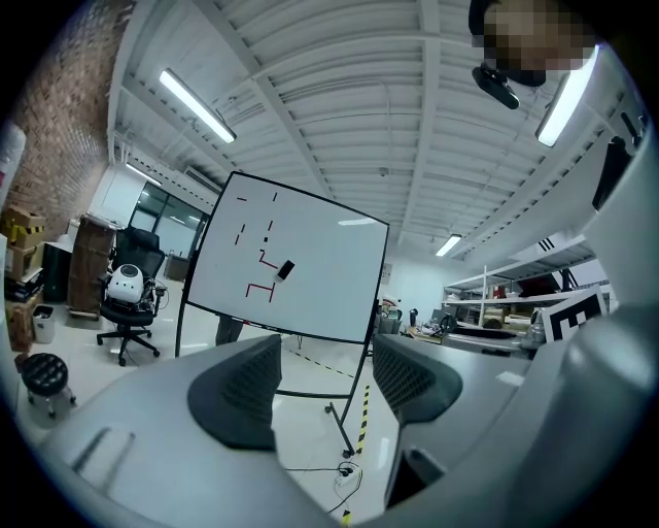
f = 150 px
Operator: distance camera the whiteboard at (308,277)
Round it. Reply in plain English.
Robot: Roughly 0.9 m from the viewpoint.
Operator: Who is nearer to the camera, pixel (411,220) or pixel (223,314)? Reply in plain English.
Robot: The closer one is pixel (223,314).
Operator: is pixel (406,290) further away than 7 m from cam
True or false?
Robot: False.
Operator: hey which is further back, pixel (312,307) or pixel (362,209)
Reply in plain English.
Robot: Pixel (362,209) is farther.
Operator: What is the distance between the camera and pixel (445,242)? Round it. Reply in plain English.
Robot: 2.7 m.
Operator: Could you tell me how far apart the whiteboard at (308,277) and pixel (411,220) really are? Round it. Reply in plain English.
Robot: I'd say 3.1 m.
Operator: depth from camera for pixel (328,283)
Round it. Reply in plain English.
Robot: It's roughly 1.0 m from the lens.
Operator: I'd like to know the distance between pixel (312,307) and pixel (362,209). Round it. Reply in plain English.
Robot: 3.0 m or so.
